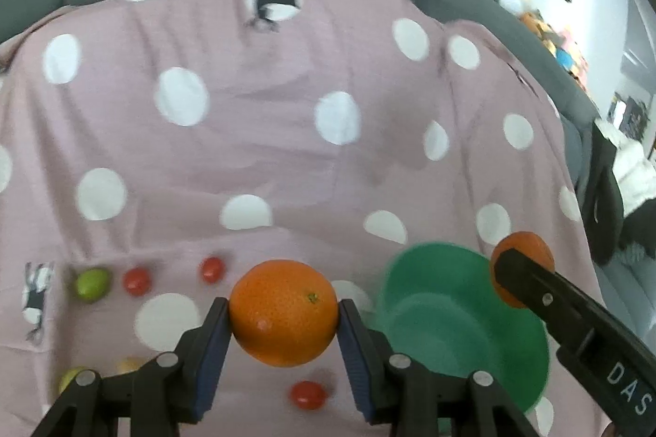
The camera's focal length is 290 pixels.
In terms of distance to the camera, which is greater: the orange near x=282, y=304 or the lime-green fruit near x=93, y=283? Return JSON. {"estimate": "lime-green fruit"}
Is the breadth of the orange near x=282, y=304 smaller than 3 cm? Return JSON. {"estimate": false}
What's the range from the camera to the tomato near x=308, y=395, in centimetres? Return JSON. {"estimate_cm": 20.6}
